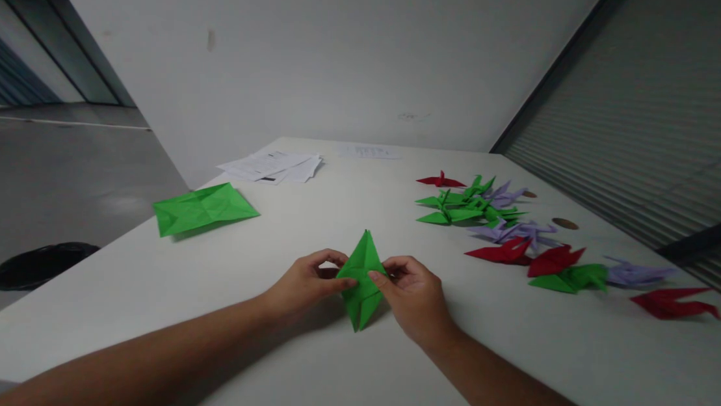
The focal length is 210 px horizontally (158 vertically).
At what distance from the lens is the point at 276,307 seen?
241 mm

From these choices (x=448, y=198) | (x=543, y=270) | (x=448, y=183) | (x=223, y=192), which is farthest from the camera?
(x=448, y=183)

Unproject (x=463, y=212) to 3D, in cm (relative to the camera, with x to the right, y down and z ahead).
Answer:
(25.4, 3.1, 54.7)

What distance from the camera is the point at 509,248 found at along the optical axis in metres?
0.45

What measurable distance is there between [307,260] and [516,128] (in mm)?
1297

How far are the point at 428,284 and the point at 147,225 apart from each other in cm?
55.1

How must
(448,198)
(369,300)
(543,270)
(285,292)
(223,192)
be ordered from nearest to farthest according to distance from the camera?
(285,292), (369,300), (543,270), (223,192), (448,198)

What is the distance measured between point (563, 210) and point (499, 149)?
2.092 ft

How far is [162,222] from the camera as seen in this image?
403 millimetres

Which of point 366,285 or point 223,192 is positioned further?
point 223,192

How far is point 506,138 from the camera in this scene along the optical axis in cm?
112.6

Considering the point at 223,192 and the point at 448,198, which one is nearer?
the point at 223,192

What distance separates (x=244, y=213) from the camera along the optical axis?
1.569 feet

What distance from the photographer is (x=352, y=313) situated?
0.958 ft

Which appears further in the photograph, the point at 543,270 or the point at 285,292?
the point at 543,270

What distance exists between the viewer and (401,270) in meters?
0.32

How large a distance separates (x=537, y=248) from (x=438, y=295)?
1.197 feet

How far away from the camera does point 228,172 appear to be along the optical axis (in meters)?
0.64

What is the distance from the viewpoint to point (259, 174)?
2.151 ft

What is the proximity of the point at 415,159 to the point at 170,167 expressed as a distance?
4.901ft

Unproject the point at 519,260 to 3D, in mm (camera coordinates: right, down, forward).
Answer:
(318, 154, 451)

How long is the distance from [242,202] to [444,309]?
20.17 inches

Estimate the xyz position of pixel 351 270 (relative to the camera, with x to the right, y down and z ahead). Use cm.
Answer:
(-1.4, 12.9, 29.7)
